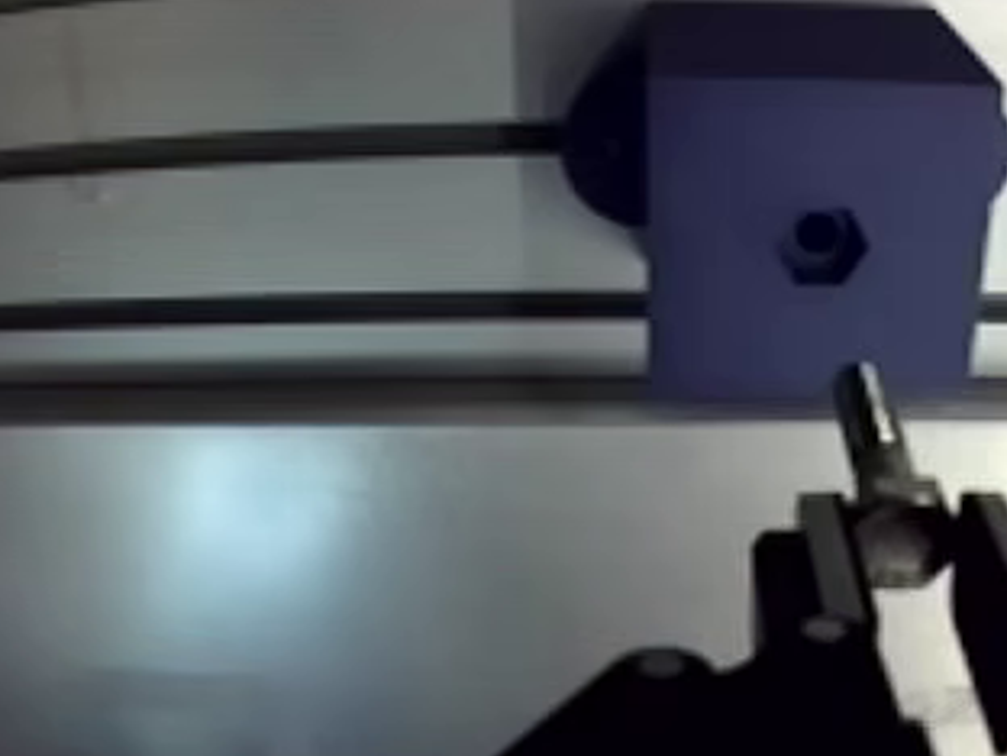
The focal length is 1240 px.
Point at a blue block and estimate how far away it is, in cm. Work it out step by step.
Pixel: (814, 240)
Edges: (789, 8), (789, 402)
Size in pixels = 402 - 8 = 394 px
Actual size ≈ 9.3 cm
Depth = focal length × actual size / size in pixels = 1240 × 9.3 / 394 = 29.3 cm
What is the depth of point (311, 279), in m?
0.340
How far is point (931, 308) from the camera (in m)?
0.271
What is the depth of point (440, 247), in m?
0.336
